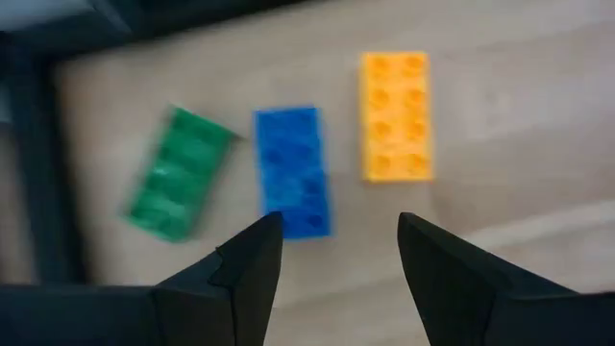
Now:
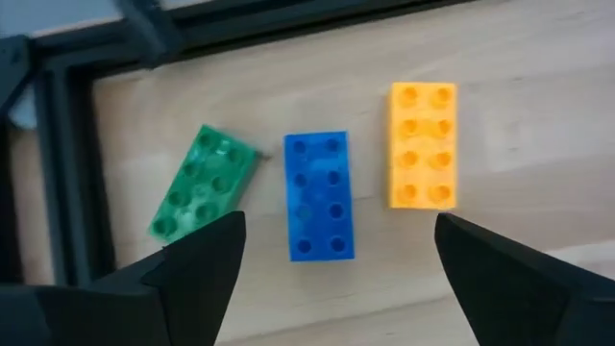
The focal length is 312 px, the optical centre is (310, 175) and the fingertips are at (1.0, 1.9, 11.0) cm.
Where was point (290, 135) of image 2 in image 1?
[261, 112]
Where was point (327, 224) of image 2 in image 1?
[303, 201]
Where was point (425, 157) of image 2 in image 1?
[398, 128]
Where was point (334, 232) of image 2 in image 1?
[311, 209]
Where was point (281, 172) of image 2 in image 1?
[253, 150]
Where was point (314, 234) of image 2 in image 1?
[292, 212]
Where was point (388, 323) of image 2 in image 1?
[371, 297]
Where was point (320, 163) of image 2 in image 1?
[293, 139]
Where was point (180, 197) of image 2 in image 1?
[156, 182]
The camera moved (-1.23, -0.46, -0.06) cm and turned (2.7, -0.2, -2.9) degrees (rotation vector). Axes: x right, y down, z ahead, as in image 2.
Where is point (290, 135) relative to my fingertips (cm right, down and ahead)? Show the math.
Match in image 1: (261, 112)
Lens distortion: small
Corrected for the turn = (261, 112) rotated by (-2.7, 0.2, 2.9) degrees = (265, 125)
Shift in x = 265 - 290 = -25 px
Pixels from centre = 265 - 310 = -45 px
Depth = (focal length * move right - pixels from centre * move ahead) / shift = (312 * (-1.23) - (-45) * (-0.06)) / (-25) = (-383.76 - 2.7) / (-25) = -386.46 / (-25) = 15.5 cm
Right of the camera = (x - centre x) * depth / focal length = (290 - 310) * 15.5 / 312 = -1.0 cm
Down from the camera = (y - centre y) * depth / focal length = (135 - 175) * 15.5 / 312 = -2.0 cm
Offset = (right, down, depth) - fingertips = (-1.0, -2.0, 15.5) - (1.0, 1.9, 11.0) = (-2.0, -3.9, 4.5) cm
Between the fingers? no
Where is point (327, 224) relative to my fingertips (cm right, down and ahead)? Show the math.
Match in image 1: (303, 201)
Lens distortion: small
Corrected for the turn = (303, 201) rotated by (-2.7, 0.2, 2.9) degrees = (302, 216)
Shift in x = 302 - 327 = -25 px
Pixels from centre = 302 - 310 = -8 px
Depth = (focal length * move right - pixels from centre * move ahead) / shift = (312 * (-1.23) - (-8) * (-0.06)) / (-25) = (-383.76 - 0.48) / (-25) = -384.24 / (-25) = 15.4 cm
Right of the camera = (x - centre x) * depth / focal length = (327 - 310) * 15.4 / 312 = 0.8 cm
Down from the camera = (y - centre y) * depth / focal length = (224 - 175) * 15.4 / 312 = 2.4 cm
Offset = (right, down, depth) - fingertips = (0.8, 2.4, 15.4) - (1.0, 1.9, 11.0) = (-0.2, 0.5, 4.4) cm
Between the fingers? no
